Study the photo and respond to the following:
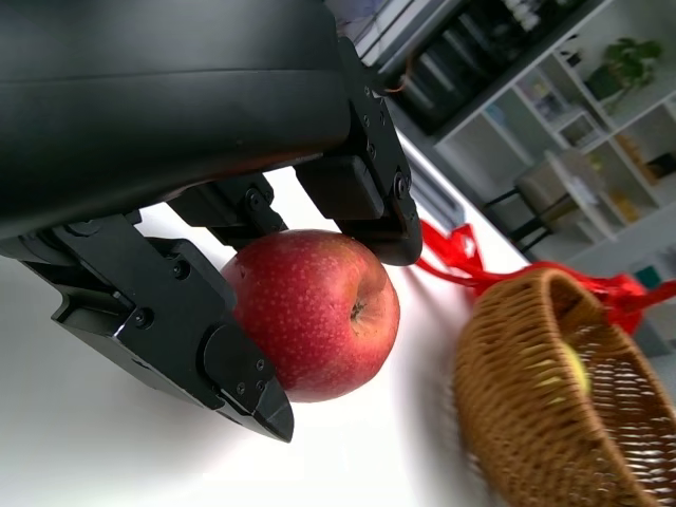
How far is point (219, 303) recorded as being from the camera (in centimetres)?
9.8

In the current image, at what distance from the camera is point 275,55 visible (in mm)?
77

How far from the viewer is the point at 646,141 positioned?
3.239 metres

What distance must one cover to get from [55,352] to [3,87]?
0.387 ft

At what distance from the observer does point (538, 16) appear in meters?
2.863

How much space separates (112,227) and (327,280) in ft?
0.226

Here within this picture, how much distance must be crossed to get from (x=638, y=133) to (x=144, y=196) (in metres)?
4.021

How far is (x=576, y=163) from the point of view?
3.154m

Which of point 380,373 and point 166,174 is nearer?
point 166,174

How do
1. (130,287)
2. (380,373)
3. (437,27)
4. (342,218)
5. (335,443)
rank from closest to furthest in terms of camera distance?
(130,287) → (342,218) → (335,443) → (380,373) → (437,27)

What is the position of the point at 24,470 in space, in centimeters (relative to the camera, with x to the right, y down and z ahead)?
(-9.2, 6.3, 12.0)

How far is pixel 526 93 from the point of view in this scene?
314.9 centimetres

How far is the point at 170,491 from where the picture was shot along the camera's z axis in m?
0.138

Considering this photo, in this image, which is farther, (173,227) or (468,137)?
(468,137)

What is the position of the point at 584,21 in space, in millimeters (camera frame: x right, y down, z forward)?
(1644, -1585, 2829)

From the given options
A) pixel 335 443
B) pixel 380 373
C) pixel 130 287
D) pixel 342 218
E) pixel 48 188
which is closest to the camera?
pixel 48 188

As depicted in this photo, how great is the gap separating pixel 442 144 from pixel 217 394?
348.6 centimetres

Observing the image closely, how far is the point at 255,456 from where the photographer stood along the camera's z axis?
0.164 meters

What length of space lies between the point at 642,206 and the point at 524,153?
112.1 cm

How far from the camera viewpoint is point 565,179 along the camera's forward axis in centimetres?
242.4

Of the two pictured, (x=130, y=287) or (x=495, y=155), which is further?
(x=495, y=155)

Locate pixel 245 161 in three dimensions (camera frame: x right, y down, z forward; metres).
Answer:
(-0.018, -0.017, 0.075)

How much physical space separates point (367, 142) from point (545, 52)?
340.9cm
